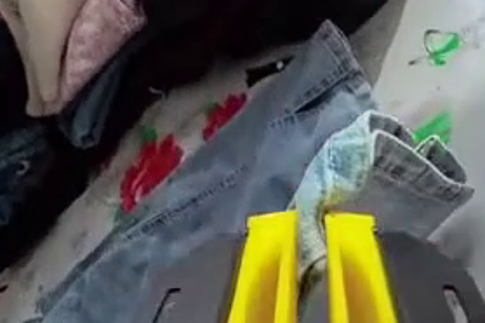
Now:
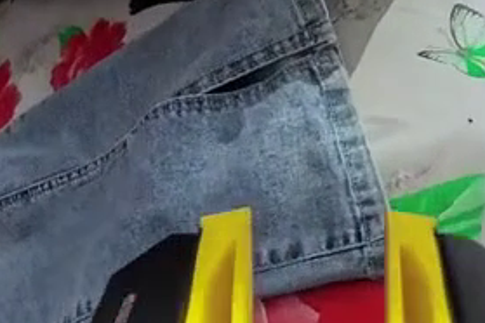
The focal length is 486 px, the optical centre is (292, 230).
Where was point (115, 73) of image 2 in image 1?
[241, 121]
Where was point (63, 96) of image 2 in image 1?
[211, 144]
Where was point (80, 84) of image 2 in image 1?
[221, 134]
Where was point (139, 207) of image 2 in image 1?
[265, 177]
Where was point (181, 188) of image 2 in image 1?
[287, 162]
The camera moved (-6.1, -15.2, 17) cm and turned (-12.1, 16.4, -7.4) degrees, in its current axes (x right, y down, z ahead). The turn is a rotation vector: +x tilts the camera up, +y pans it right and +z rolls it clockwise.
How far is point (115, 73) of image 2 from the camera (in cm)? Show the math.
Same point in image 1: (241, 121)
Lens distortion: too large to triangulate
Depth by eye ≈ 33.5 cm
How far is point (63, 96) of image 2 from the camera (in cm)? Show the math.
Same point in image 1: (211, 144)
Lens distortion: too large to triangulate
Depth by eye ≈ 35.1 cm
